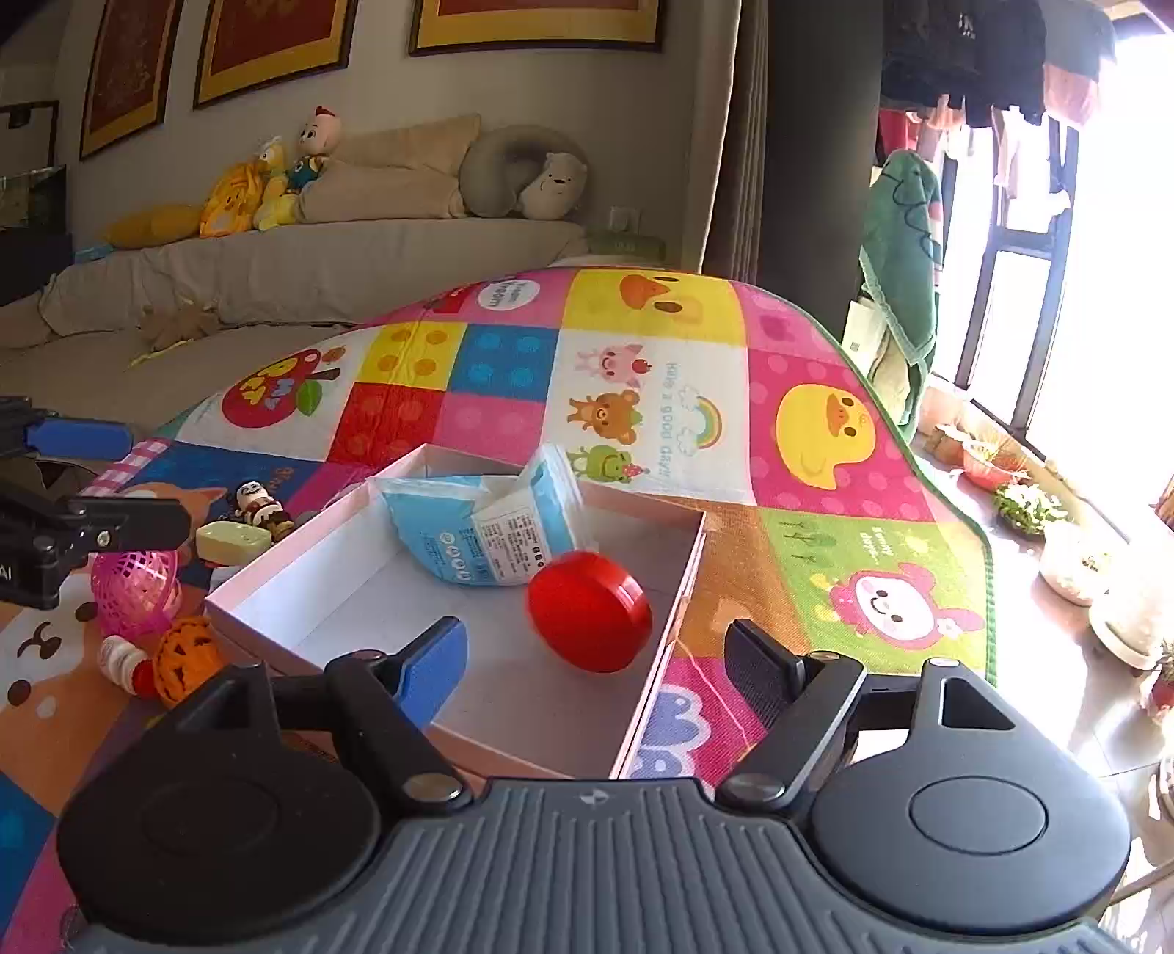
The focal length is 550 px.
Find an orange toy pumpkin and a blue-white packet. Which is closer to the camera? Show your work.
Orange toy pumpkin: at (185, 660), depth: about 20.5 cm
Blue-white packet: at (478, 531), depth: about 29.6 cm
Comparison: 20.5 < 29.6
Answer: orange toy pumpkin
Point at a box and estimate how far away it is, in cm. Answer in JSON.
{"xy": [340, 588], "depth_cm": 29.8}
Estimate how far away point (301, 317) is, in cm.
122.5
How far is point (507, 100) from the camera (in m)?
1.146
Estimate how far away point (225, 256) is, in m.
1.192
